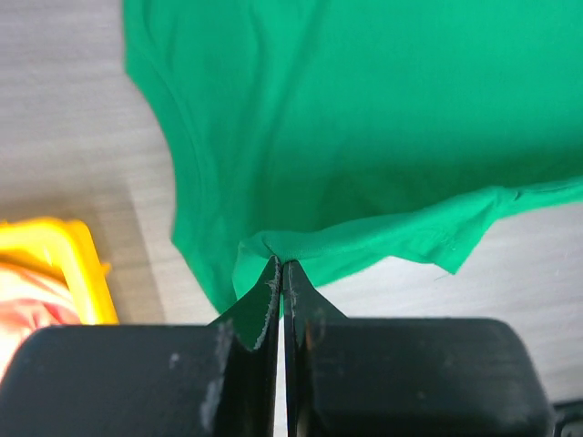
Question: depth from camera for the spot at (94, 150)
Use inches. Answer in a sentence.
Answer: The distance between the lens and the spot at (94, 150) is 10.3 in.

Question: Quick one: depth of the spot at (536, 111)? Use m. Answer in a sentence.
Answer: The estimated depth of the spot at (536, 111) from the camera is 0.302 m.

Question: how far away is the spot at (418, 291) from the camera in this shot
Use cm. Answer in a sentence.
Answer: In camera coordinates, the spot at (418, 291) has a depth of 33.3 cm.

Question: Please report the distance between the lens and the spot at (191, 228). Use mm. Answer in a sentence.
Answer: The camera is separated from the spot at (191, 228) by 286 mm.

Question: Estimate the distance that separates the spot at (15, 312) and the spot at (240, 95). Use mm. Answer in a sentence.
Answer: The estimated distance from the spot at (240, 95) to the spot at (15, 312) is 223 mm.

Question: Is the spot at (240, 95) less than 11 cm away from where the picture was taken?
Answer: No

